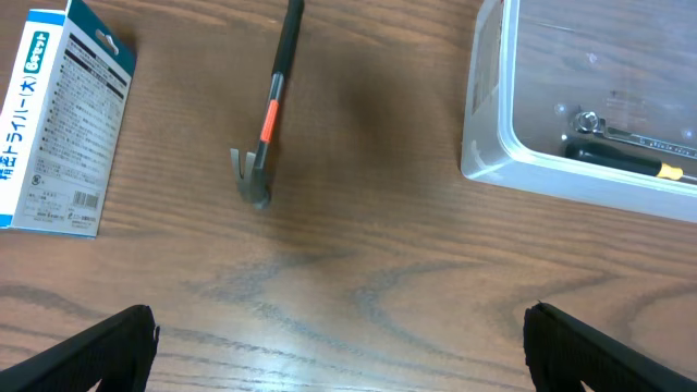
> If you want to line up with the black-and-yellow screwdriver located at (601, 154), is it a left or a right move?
right
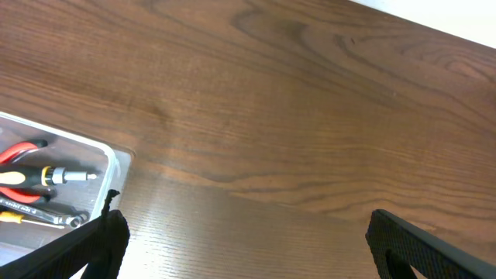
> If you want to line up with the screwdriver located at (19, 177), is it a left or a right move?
left
